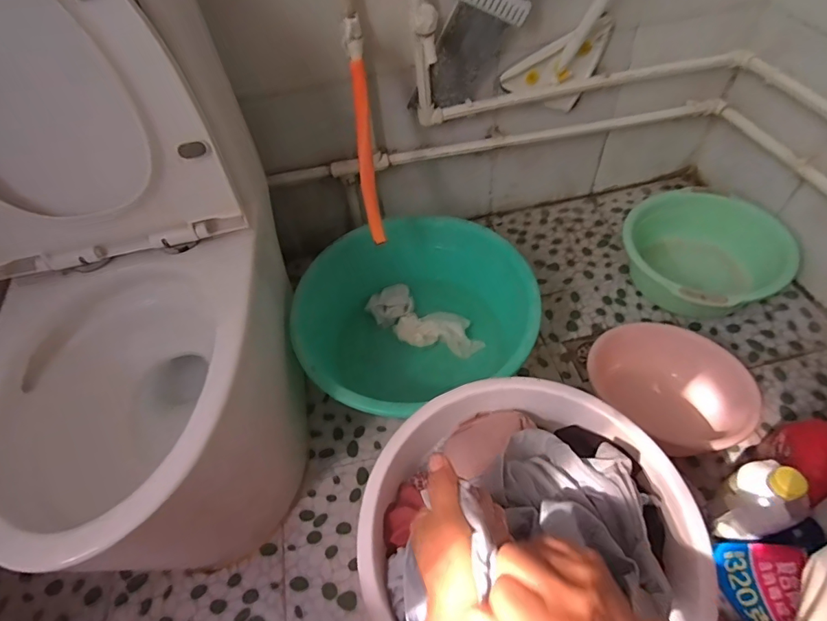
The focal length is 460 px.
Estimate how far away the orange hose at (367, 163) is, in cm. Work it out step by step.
Edge pixels: (354, 59), (377, 245)
Physical size ≈ 33.8 cm
Apparent size = sqrt((377 - 354)^2 + (245 - 59)^2) = 187 px
Distance = focal length * physical size / apparent size = 460 * 33.8 / 187 = 83.1 cm
